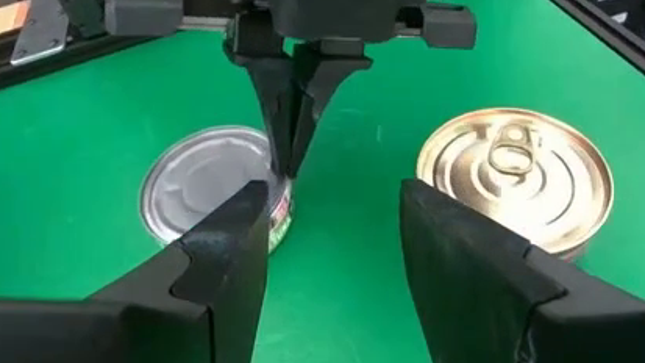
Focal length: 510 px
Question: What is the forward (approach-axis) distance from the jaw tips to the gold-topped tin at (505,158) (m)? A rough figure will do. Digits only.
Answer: 0.12

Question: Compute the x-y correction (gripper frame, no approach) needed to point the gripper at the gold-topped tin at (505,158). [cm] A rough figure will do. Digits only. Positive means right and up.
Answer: (9, -5)

